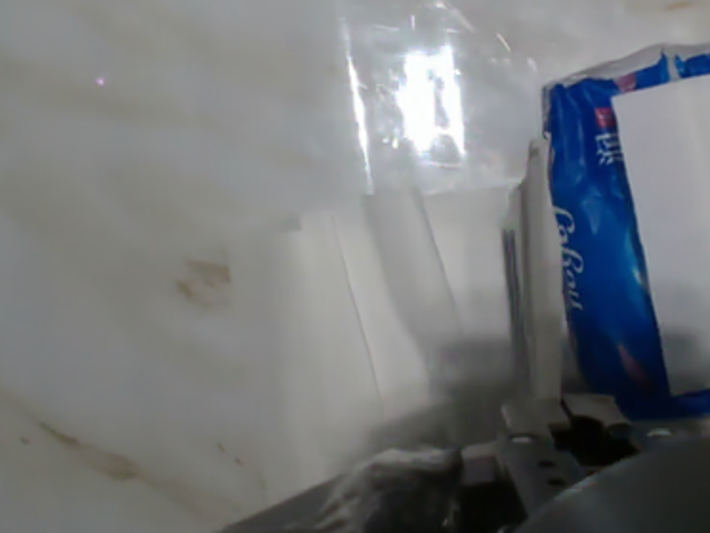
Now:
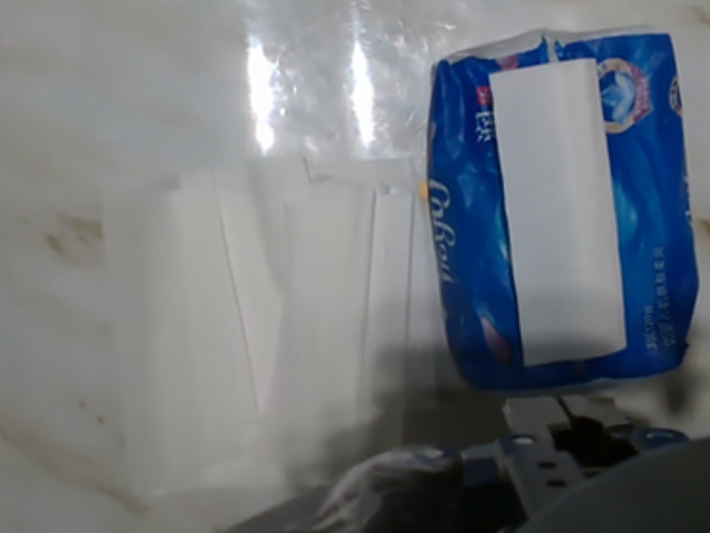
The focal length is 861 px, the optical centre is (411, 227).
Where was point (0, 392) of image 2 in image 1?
[138, 439]
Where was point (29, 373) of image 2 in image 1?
[165, 419]
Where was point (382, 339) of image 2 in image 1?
[509, 370]
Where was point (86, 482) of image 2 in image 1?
[225, 524]
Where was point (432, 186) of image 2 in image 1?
[555, 212]
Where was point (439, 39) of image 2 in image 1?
[548, 61]
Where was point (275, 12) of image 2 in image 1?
[383, 47]
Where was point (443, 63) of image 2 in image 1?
[558, 87]
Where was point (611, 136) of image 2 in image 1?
out of view
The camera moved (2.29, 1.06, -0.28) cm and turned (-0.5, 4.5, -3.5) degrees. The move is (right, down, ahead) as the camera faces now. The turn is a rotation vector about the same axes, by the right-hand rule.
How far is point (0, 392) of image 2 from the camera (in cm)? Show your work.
Same point in image 1: (138, 439)
Lens distortion: small
Corrected for the turn = (138, 439) rotated by (0.5, -4.5, 3.5) degrees = (49, 418)
Disparity in x = 49 − 0 = 49 px
Pixels from centre = 49 − 411 = -362 px
Depth = (focal length × move right − pixels from centre × move ahead) ÷ disparity = (861 × 2.29 − (-362) × (-0.28)) ÷ 49 = (1971.69 − 101.36) ÷ 49 = 1870.33 ÷ 49 = 38.2 cm
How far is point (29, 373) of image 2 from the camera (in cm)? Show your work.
Same point in image 1: (165, 419)
Lens distortion: small
Corrected for the turn = (165, 419) rotated by (0.5, -4.5, 3.5) degrees = (79, 398)
Disparity in x = 79 − 29 = 50 px
Pixels from centre = 79 − 411 = -332 px
Depth = (focal length × move right − pixels from centre × move ahead) ÷ disparity = (861 × 2.29 − (-332) × (-0.28)) ÷ 50 = (1971.69 − 92.96) ÷ 50 = 1878.73 ÷ 50 = 37.6 cm
